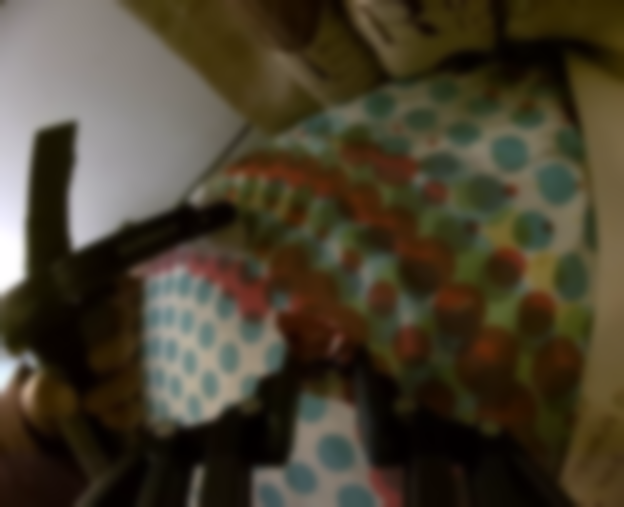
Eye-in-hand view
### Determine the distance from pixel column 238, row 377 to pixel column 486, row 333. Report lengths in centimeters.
about 16.2 centimeters

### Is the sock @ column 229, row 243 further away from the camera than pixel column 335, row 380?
yes

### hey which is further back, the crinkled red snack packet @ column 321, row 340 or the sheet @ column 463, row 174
the sheet

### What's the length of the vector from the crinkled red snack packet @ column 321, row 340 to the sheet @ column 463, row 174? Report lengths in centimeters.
about 12.2 centimeters

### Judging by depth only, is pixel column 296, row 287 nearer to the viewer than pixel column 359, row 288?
no

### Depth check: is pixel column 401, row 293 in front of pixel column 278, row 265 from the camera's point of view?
yes

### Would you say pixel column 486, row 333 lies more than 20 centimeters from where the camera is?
no

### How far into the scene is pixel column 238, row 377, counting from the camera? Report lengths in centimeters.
about 18.3 centimeters

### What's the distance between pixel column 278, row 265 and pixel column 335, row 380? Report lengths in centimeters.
about 10.6 centimeters

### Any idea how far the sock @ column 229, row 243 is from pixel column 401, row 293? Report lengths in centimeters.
about 13.2 centimeters

